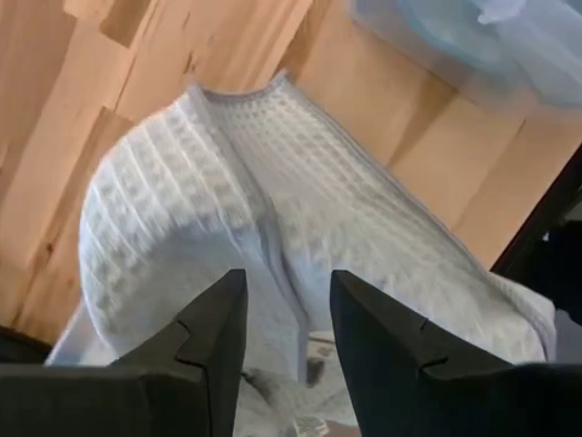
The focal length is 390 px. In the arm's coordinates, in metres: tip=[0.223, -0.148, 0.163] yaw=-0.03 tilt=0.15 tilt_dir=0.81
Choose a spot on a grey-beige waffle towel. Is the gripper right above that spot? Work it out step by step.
Grey-beige waffle towel: at (229, 193)
Going straight down, the gripper lands at: (248, 189)
Gap right in the picture: about -0.017 m
Gap up in the picture: about 0.023 m
Picture right, in the arm's axes = (cos(yaw), sin(yaw)) = (cos(-0.03), sin(-0.03)) = (1.000, -0.030)
Picture up, in the arm's axes = (-sin(yaw), cos(yaw)) = (0.030, 1.000)
Move = gap right * picture right + gap up * picture up = -0.017 * (1.000, -0.030) + 0.023 * (0.030, 1.000) = (-0.016, 0.024) m
Target = tip + move = (0.223, -0.148) + (-0.016, 0.024) = (0.207, -0.124) m
Distance to move = sqrt((-0.016)^2 + 0.024^2) = 0.029 m
Lined up (within 0.02 m)? 0.029 >= 0.02, so no
